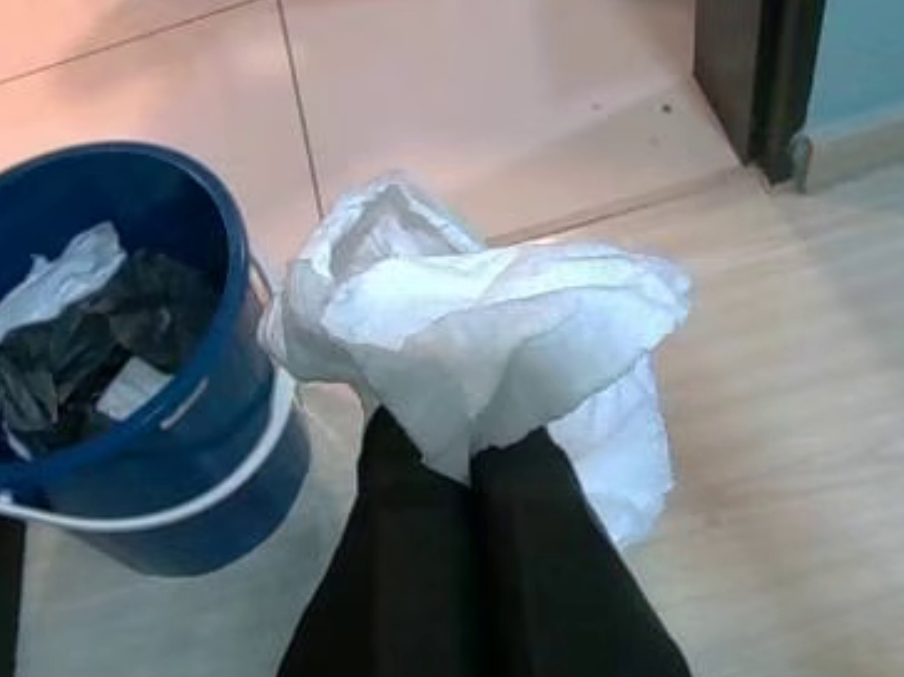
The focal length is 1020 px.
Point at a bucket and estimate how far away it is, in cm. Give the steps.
Location: (195, 476)
Endpoints: (37, 522), (182, 156)
Span in the image = √((182 − 37)² + (522 − 156)²) = 394 px
Actual span ≈ 28.1 cm
Distance from the camera = focal length × actual span ÷ span in the image = 1020 × 28.1 ÷ 394 = 72.7 cm
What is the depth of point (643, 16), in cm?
112.9
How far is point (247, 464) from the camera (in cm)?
74.3
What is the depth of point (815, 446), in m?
0.82
